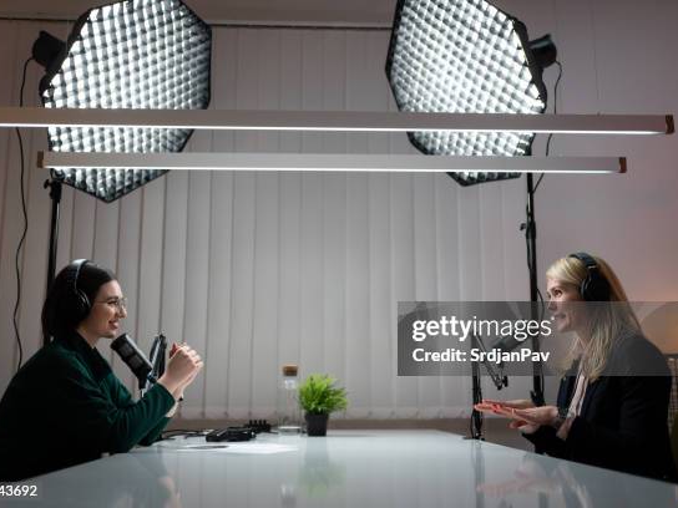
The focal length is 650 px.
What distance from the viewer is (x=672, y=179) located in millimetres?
3377

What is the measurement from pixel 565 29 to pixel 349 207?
1564 millimetres

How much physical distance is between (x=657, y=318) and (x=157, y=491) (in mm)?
2909

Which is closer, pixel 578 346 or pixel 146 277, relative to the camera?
pixel 578 346

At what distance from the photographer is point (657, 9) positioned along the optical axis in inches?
142

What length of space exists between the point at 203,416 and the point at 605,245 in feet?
7.09

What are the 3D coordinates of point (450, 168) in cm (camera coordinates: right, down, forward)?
(36, -27, 209)

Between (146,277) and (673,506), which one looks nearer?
(673,506)

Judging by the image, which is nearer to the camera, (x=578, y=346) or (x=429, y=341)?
(x=578, y=346)

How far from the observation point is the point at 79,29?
1.80 metres

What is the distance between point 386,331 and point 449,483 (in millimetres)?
2101

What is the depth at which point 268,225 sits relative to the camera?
3.23 metres

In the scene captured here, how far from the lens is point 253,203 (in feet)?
10.7

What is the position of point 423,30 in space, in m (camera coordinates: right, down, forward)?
(0.25, -0.66, 1.90)

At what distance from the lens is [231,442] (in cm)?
198

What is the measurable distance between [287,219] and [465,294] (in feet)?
3.14

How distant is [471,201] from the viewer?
3.28 metres

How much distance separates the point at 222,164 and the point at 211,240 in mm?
1155

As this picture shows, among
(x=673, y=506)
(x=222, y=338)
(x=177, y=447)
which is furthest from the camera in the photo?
(x=222, y=338)

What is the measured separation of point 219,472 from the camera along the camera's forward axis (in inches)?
47.5

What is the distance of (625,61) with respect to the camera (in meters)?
3.52

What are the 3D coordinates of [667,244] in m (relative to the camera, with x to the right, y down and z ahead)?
(1.67, -0.05, 3.32)

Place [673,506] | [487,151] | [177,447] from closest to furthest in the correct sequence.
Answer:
[673,506] < [177,447] < [487,151]
